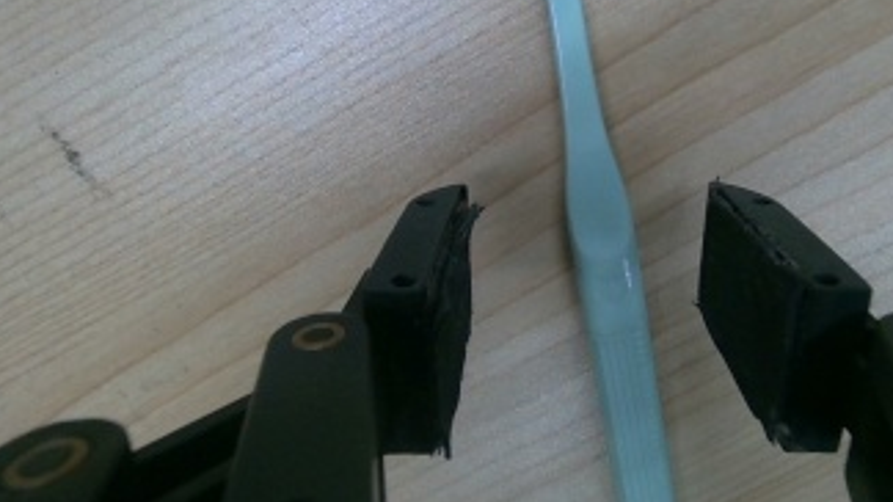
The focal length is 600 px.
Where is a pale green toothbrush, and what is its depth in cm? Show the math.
Position in the image: (602, 241)
Edge pixels: (565, 203), (625, 192)
Span in the image = sqrt((625 - 565)^2 + (203 - 192)^2) = 61 px
Real span ≈ 1.2 cm
Distance from the camera = focal length * real span / span in the image = 600 * 1.2 / 61 = 11.8 cm
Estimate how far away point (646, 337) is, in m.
0.122
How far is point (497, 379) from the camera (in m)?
0.131
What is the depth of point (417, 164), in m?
0.118
